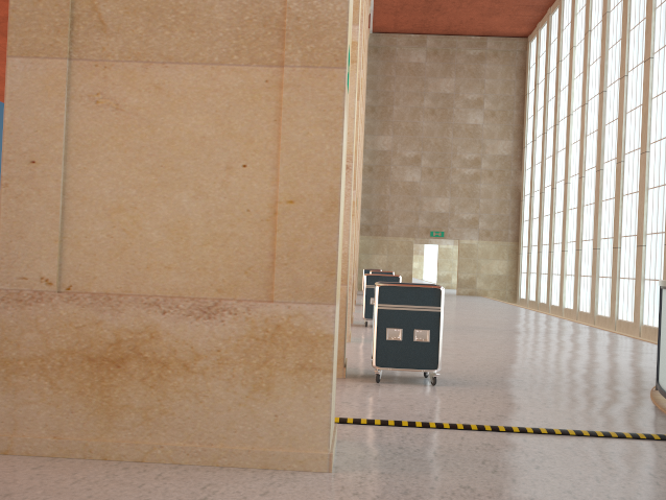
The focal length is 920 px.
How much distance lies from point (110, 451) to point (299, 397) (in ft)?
5.66

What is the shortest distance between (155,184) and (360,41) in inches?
551

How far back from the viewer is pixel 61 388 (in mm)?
8111

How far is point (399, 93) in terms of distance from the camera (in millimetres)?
62056

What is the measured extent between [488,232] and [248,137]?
54.7m

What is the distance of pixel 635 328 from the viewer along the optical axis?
34926 mm

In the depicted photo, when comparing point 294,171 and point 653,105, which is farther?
point 653,105

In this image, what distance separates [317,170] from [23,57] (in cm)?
281

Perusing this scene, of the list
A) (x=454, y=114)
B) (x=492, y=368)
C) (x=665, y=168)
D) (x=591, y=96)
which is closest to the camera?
(x=492, y=368)

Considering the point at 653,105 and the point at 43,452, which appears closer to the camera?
the point at 43,452

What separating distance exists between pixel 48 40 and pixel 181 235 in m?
2.10

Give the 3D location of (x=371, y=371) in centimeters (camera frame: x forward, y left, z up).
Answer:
(1576, -65, -206)

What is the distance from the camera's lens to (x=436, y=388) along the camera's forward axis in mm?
13853

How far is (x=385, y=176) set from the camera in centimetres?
6199

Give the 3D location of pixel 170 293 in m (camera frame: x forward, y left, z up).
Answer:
(8.12, 1.43, -0.39)

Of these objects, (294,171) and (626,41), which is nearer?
(294,171)

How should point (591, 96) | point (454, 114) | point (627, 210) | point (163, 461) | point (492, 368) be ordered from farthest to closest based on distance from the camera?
point (454, 114) → point (591, 96) → point (627, 210) → point (492, 368) → point (163, 461)

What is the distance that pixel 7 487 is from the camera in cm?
697

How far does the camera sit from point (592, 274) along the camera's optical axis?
137ft

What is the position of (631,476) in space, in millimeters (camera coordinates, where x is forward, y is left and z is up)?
(8427, -2704, -2056)

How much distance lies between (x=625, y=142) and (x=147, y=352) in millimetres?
33009

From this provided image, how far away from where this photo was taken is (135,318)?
810 cm

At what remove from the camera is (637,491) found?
310 inches
